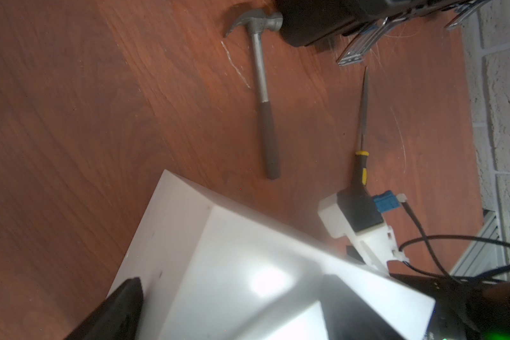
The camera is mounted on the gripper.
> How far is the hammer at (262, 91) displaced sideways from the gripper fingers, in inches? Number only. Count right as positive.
+1.2
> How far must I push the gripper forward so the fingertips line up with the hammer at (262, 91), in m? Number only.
0.180
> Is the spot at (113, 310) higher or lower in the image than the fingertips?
lower
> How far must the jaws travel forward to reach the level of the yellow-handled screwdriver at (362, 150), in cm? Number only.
22.3
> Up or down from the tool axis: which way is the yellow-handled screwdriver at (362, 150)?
down
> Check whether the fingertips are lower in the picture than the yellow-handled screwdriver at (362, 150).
yes
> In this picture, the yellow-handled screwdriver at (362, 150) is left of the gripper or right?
right
